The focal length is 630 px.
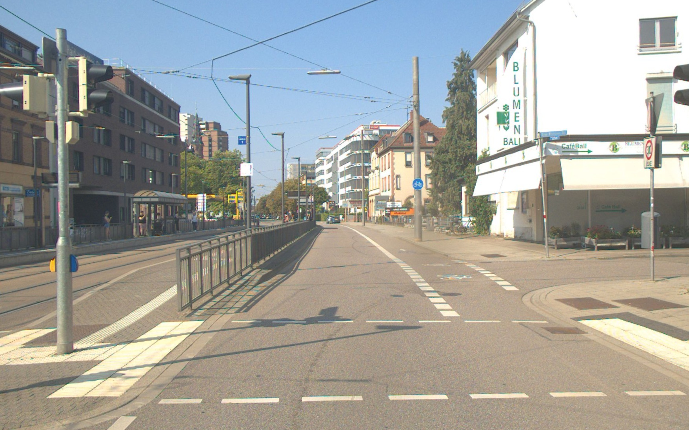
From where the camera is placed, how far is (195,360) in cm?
648

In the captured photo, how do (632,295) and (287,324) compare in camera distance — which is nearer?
(287,324)

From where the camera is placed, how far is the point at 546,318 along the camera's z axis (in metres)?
9.35

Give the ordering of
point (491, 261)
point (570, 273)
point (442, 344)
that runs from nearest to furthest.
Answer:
point (442, 344), point (570, 273), point (491, 261)

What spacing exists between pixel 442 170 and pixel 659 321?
49498mm

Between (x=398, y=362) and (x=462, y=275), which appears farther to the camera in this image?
(x=462, y=275)

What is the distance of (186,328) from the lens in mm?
8416

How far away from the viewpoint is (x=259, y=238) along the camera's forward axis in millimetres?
16640

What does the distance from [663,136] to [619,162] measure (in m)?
8.26

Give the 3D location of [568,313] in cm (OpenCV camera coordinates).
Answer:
(341, 144, 958)

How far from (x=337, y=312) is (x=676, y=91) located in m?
23.4

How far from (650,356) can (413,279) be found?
300 inches

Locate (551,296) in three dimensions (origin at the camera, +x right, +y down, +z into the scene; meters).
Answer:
(3.69, 1.38, 11.23)

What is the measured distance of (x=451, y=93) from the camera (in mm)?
59986

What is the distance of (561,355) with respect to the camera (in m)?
6.83

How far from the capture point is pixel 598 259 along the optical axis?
1863 cm

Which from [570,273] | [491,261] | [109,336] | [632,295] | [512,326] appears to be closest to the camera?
[109,336]

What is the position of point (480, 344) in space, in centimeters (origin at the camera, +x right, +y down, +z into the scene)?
(162, 148, 754)

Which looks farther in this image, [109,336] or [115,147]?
[115,147]

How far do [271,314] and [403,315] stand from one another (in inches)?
78.2

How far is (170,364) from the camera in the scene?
21.4 feet

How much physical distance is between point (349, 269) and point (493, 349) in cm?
1013

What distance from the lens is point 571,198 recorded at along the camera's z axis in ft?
78.8
